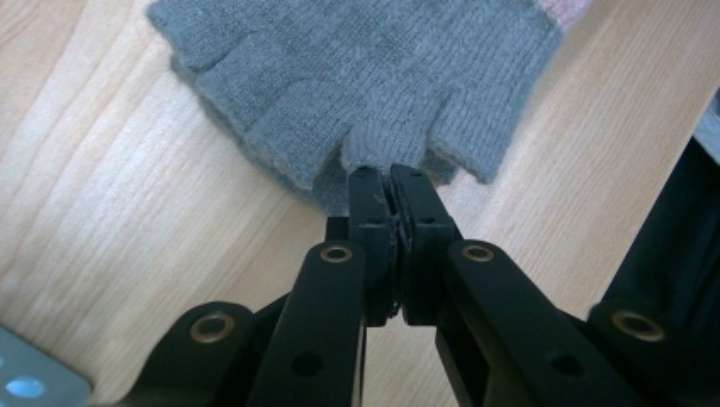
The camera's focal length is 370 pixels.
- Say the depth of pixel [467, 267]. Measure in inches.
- About 2.8 in from the camera.
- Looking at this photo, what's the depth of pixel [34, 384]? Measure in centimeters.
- Roughly 11.5 cm from the viewpoint.
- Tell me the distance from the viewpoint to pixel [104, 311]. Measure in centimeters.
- Around 13.7 cm.
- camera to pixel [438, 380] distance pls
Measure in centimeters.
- It's 15.2 cm away.
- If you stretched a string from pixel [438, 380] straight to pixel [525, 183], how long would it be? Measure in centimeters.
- Close to 9.2 cm.
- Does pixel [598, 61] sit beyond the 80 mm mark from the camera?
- yes
